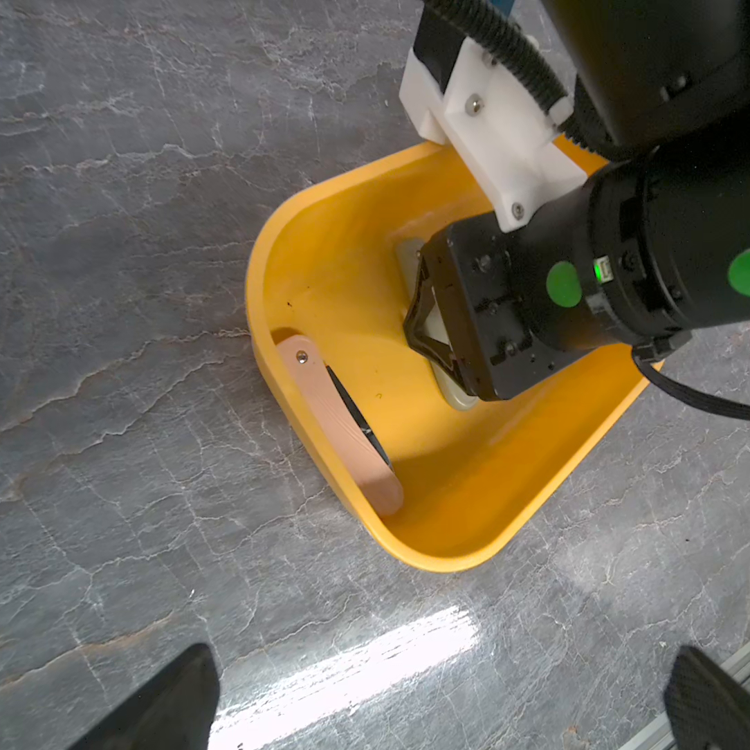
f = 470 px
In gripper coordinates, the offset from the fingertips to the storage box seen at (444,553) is 0.5 cm right, 5.7 cm down and 9.2 cm forward.
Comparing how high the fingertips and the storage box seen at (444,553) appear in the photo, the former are lower.
